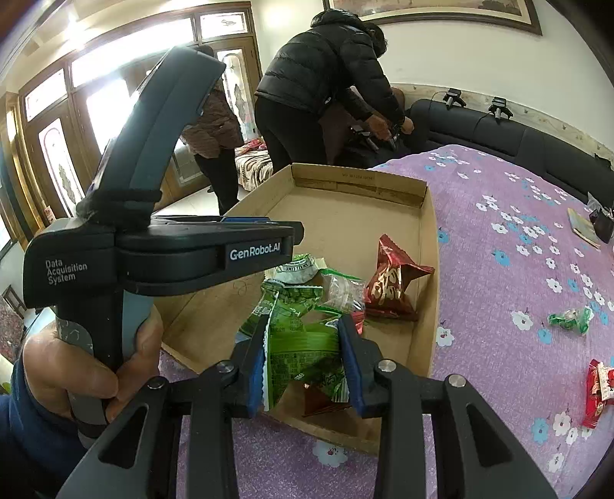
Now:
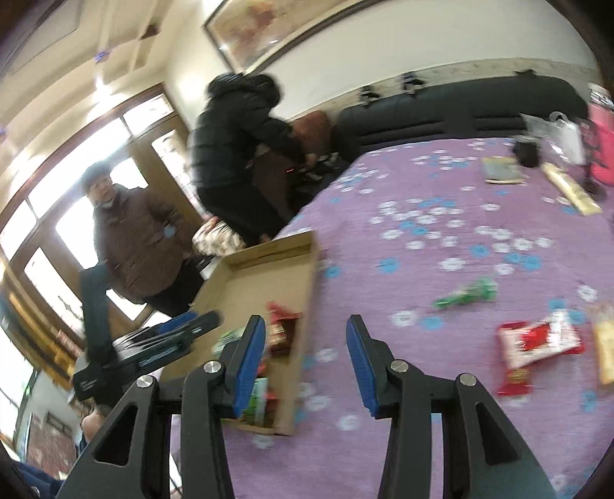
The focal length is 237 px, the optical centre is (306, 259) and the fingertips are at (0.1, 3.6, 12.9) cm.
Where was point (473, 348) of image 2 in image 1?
[570, 374]
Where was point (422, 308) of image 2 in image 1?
[536, 316]
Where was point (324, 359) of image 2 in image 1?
[440, 339]
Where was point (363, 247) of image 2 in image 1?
[471, 226]
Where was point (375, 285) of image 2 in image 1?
[489, 271]
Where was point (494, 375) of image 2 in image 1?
[580, 405]
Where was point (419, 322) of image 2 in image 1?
[534, 330]
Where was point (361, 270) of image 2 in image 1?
[472, 248]
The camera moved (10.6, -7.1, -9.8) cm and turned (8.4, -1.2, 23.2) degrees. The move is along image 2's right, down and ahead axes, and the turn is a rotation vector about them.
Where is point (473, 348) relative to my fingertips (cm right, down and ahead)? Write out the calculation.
Same point in image 1: (570, 374)
Lens distortion: too large to triangulate
Estimated depth ≈ 16.6 cm
Right of the camera ≈ 15.4 cm
Down from the camera ≈ 8.3 cm
Offset = (right, down, depth) - fingertips = (15.4, 8.3, 16.6) - (0.1, 3.6, 12.9) = (15.3, 4.7, 3.7) cm
Is that point where the fingertips would close? no
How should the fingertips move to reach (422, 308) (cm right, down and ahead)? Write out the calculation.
Same point in image 1: (536, 316)
Lens distortion: too large to triangulate
Estimated depth ≈ 23.0 cm
Right of the camera ≈ 12.6 cm
Down from the camera ≈ 5.3 cm
Offset = (right, down, depth) - fingertips = (12.6, 5.3, 23.0) - (0.1, 3.6, 12.9) = (12.5, 1.7, 10.1) cm
Is that point where the fingertips would close? no
